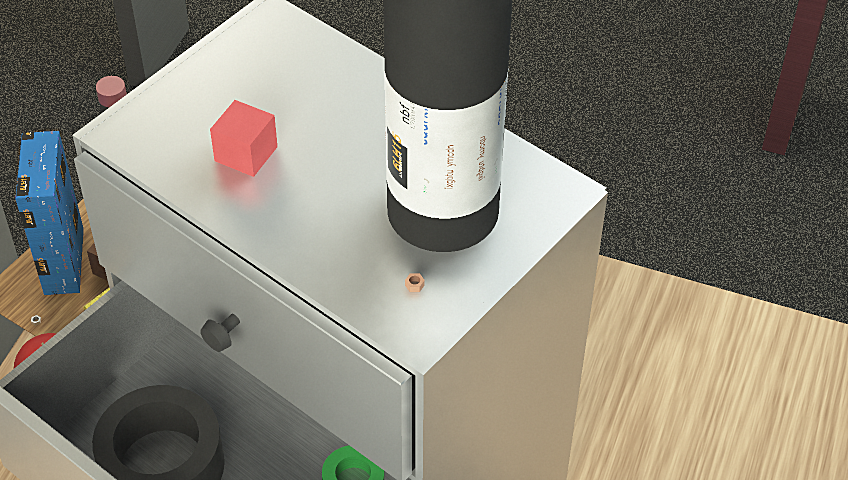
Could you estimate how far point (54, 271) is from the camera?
1.714 m

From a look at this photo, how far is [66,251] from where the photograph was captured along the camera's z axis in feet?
5.543

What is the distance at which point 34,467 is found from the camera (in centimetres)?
135.0

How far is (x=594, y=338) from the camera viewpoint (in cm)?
171.2

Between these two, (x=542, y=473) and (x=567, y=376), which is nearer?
(x=567, y=376)

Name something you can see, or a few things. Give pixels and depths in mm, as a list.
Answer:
- cube (244, 138): 1223 mm
- nut (414, 278): 1177 mm

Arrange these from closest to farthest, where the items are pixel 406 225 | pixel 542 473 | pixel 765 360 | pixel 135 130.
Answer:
pixel 406 225
pixel 135 130
pixel 542 473
pixel 765 360

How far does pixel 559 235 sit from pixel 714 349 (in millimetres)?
552

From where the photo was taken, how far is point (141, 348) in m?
1.486

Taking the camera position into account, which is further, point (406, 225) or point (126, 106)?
point (126, 106)

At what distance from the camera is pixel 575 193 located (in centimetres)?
123.7

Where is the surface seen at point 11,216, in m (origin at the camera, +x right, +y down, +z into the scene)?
(-0.770, -0.044, 2.910)

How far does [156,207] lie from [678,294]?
72.1 centimetres

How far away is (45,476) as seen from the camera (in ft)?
4.409

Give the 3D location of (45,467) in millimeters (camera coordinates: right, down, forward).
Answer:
(-322, 194, 1326)

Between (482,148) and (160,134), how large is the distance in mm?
302

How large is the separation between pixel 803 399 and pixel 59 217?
0.813m

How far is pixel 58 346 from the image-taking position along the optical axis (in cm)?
137.4
